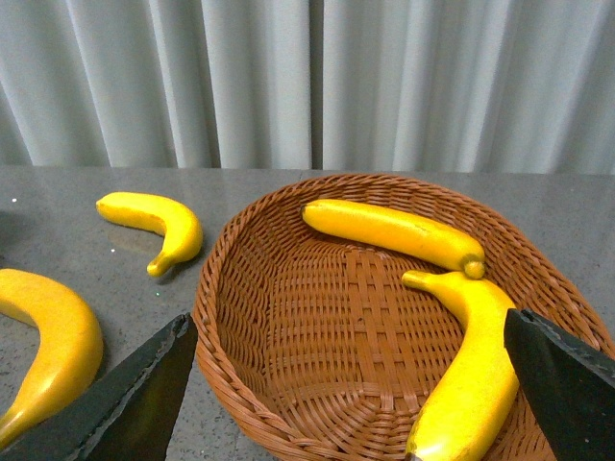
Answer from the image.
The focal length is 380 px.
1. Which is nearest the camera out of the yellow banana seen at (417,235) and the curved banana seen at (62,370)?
The curved banana
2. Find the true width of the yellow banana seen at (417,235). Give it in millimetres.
38 millimetres
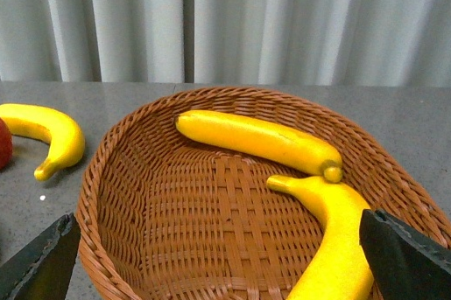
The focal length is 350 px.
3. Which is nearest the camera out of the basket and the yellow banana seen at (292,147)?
The basket
